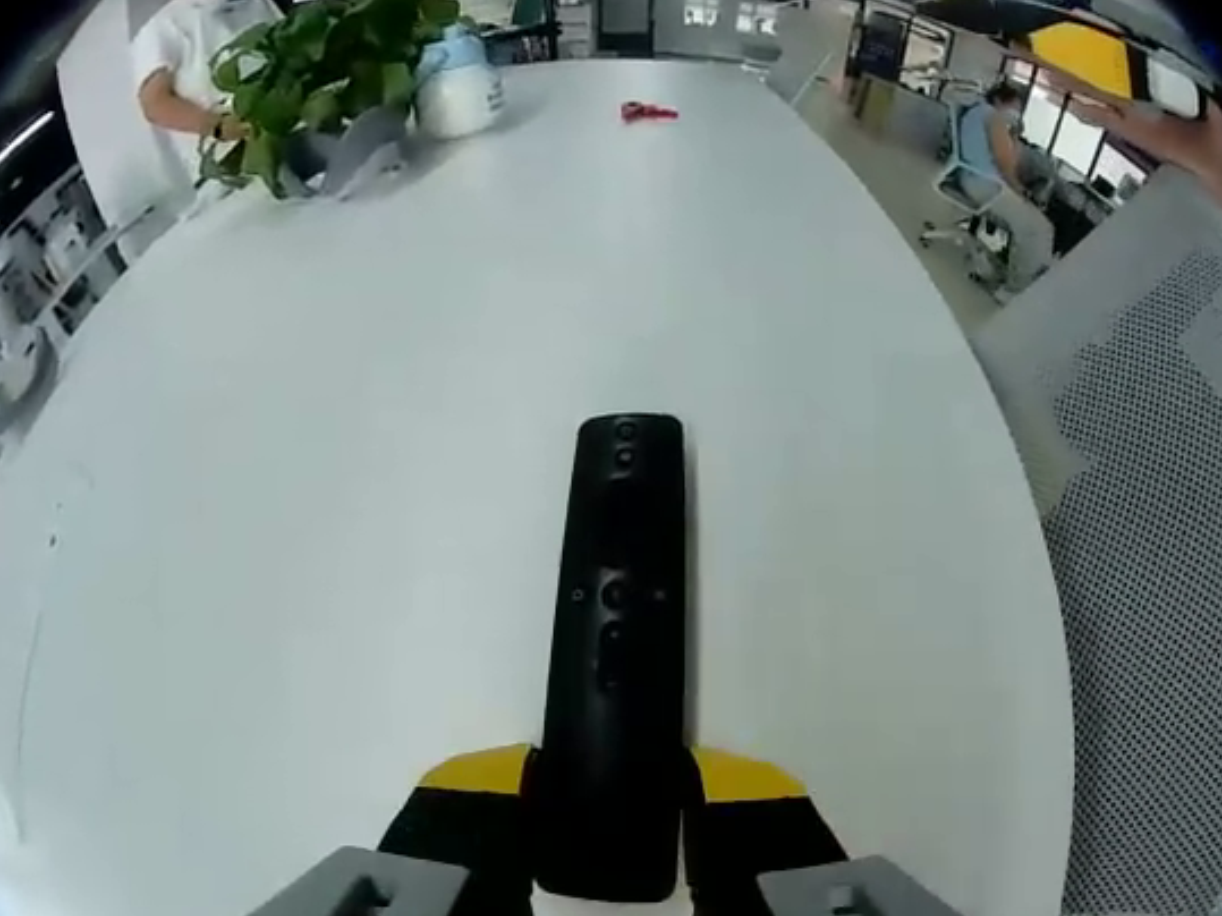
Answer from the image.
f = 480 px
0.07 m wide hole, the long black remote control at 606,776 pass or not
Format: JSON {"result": true}
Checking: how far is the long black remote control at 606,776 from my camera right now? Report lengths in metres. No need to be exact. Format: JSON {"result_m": 0.10}
